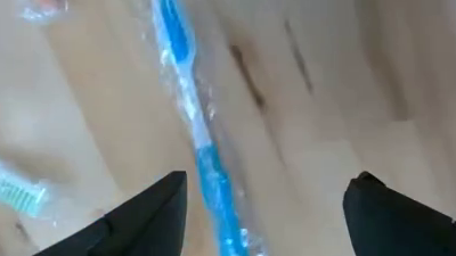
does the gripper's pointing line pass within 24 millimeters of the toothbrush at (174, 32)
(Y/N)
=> N
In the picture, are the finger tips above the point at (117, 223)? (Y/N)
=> Y.
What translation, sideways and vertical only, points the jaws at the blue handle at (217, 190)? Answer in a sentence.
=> You'd go 17 millimeters to the left and 26 millimeters down.
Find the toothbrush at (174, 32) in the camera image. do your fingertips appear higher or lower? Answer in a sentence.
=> The fingertips are lower in the camera image.
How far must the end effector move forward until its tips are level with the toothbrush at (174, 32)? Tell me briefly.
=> 50 millimeters along the approach axis.
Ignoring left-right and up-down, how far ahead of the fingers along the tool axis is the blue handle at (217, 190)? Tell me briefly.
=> 42 millimeters more.
